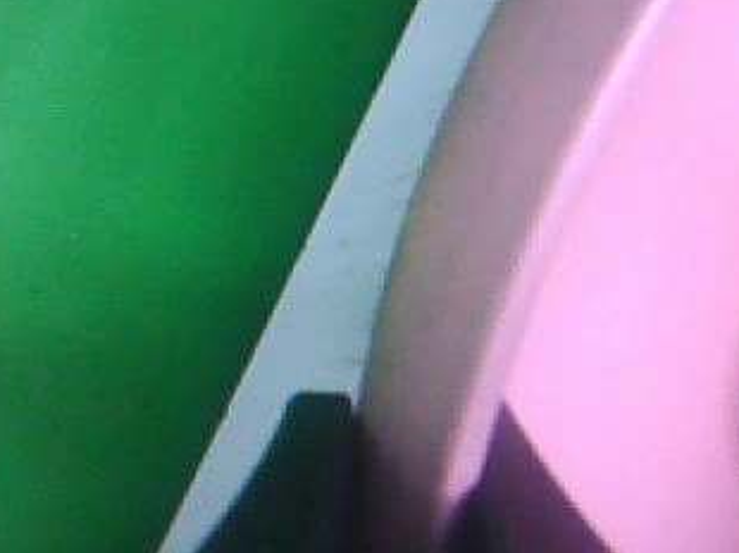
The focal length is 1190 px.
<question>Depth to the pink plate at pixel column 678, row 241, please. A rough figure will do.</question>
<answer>142 mm</answer>
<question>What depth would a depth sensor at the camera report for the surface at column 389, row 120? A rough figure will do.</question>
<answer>216 mm</answer>
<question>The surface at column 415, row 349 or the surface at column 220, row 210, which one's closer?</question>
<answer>the surface at column 415, row 349</answer>
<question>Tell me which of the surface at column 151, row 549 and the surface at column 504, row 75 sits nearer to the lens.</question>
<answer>the surface at column 504, row 75</answer>
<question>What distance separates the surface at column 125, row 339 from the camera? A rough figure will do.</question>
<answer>233 mm</answer>
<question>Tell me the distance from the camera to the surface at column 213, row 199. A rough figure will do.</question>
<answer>236 mm</answer>
